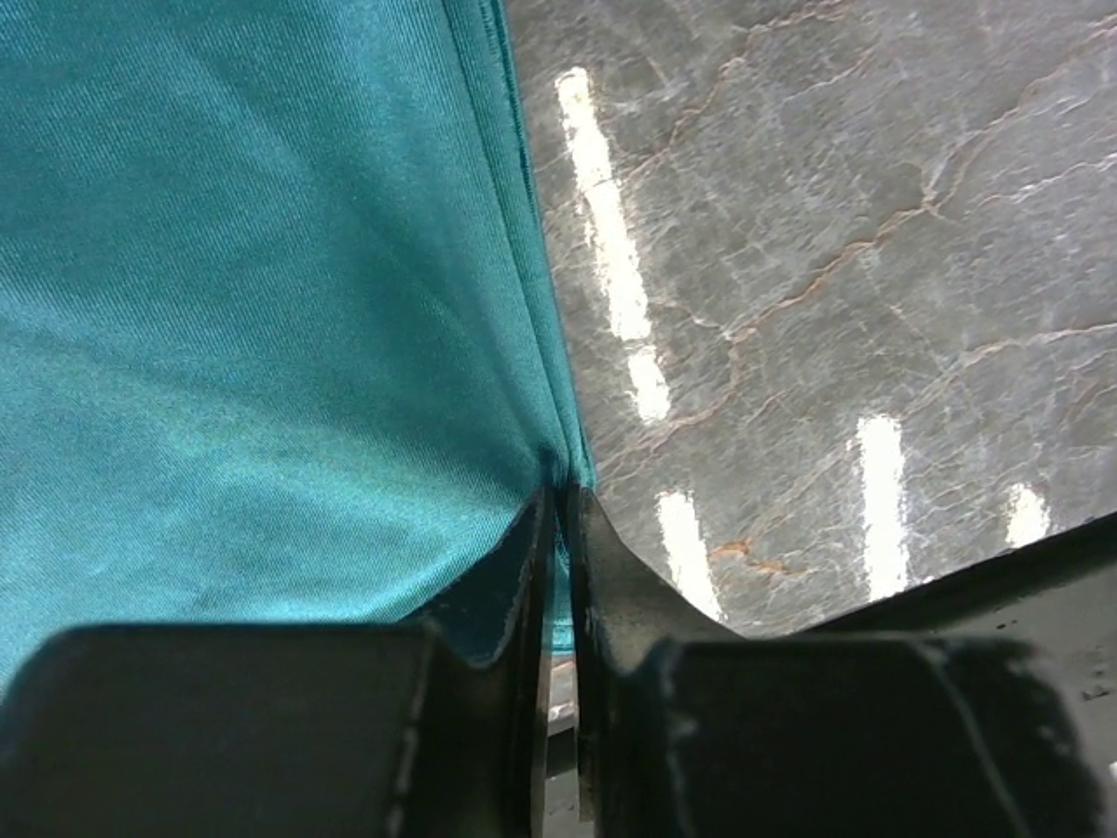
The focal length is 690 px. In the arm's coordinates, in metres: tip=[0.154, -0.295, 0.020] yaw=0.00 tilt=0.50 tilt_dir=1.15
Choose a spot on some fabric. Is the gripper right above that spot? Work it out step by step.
Fabric: pixel (288, 400)
Where the gripper would land: (551, 483)
Offset right in the picture ≈ -0.053 m
Offset up in the picture ≈ 0.026 m
Picture right, in the arm's axes = (cos(yaw), sin(yaw)) = (cos(0.00), sin(0.00)) = (1.000, 0.000)
Picture up, in the arm's axes = (-sin(yaw), cos(yaw)) = (0.000, 1.000)
Move = offset right * picture right + offset up * picture up = -0.053 * (1.000, 0.000) + 0.026 * (0.000, 1.000) = (-0.053, 0.026) m
Target = tip + move = (0.154, -0.295) + (-0.053, 0.026) = (0.101, -0.269) m
Length of the move = sqrt((-0.053)^2 + 0.026^2) = 0.059 m
Lined up (within 0.02 m)? 0.059 >= 0.02, so no
